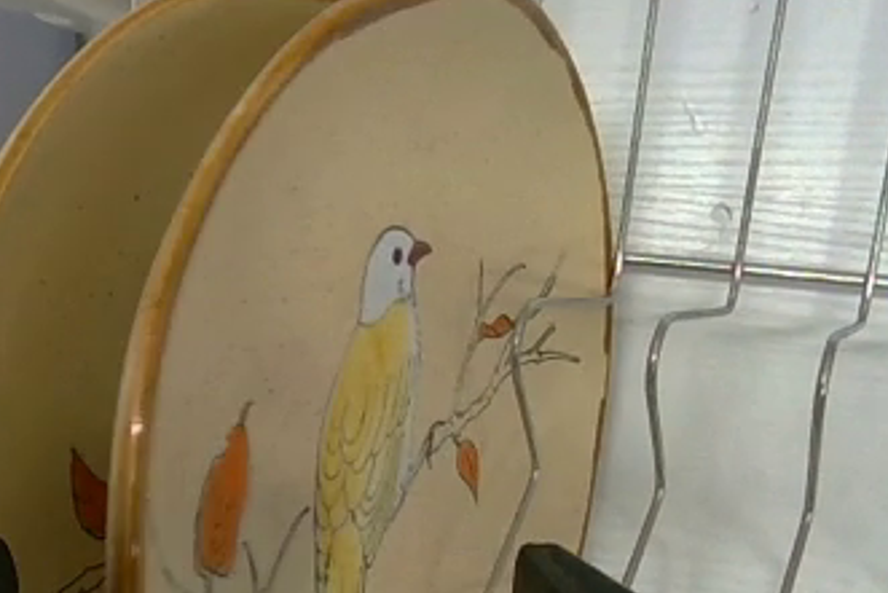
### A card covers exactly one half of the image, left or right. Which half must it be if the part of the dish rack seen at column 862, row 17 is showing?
left

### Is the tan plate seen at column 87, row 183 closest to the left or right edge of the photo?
left

